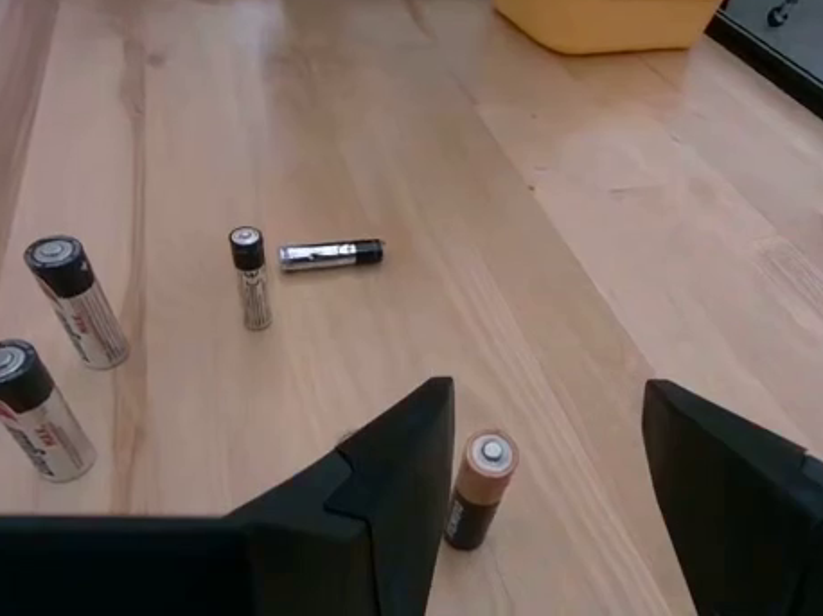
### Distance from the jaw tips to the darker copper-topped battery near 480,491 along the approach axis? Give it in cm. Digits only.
2.8

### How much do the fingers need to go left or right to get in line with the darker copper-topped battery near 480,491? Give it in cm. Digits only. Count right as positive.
-1.5

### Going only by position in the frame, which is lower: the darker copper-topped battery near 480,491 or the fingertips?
the darker copper-topped battery near 480,491

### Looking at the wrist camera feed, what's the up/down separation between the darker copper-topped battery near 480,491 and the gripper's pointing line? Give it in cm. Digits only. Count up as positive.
-4.4

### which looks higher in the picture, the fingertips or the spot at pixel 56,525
the fingertips

